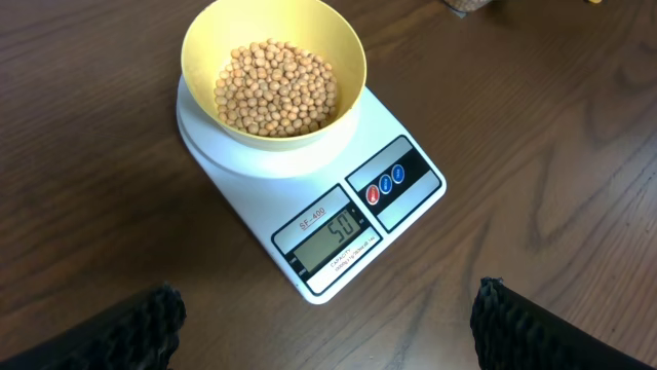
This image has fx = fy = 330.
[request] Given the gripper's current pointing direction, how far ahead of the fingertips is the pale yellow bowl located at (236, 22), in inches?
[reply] 8 inches
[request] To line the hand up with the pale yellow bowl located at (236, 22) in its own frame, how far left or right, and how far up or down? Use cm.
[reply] Left: 7 centimetres and up: 7 centimetres
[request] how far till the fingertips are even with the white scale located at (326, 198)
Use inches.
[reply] 6 inches
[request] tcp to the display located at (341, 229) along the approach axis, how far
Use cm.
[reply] 14 centimetres
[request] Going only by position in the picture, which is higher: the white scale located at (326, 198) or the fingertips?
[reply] The white scale located at (326, 198)
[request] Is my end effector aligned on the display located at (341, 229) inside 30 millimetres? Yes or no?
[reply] No
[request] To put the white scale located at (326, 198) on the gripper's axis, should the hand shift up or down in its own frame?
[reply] Down
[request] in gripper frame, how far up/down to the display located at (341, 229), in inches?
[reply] Down: 3 inches
